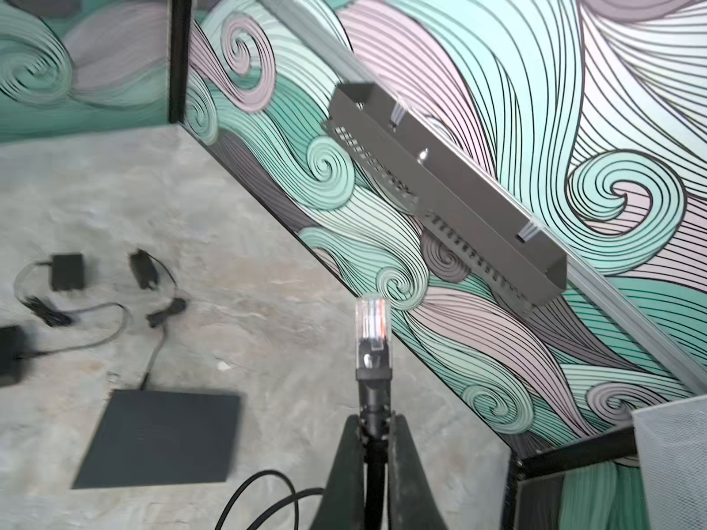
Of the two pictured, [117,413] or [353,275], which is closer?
[117,413]

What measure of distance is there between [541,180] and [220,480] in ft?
1.99

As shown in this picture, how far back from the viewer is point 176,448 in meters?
0.41

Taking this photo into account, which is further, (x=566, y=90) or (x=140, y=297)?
(x=140, y=297)

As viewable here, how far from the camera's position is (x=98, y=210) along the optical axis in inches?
23.14

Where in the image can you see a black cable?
(372, 394)

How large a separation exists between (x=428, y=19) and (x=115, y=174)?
0.66 metres

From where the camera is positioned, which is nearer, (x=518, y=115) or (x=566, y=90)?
(x=566, y=90)

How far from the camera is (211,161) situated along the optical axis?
792mm

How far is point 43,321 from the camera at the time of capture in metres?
0.45

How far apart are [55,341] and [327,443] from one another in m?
0.42

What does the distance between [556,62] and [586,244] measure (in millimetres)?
252

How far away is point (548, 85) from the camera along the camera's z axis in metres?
0.39

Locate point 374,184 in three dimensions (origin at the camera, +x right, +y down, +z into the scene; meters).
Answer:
(0.047, -0.157, 0.620)

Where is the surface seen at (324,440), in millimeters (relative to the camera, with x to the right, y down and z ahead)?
(-45, 277, 512)

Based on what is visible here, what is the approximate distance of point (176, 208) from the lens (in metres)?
0.66

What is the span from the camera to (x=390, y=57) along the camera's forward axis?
1.624 feet

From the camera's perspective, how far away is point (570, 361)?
0.53 m
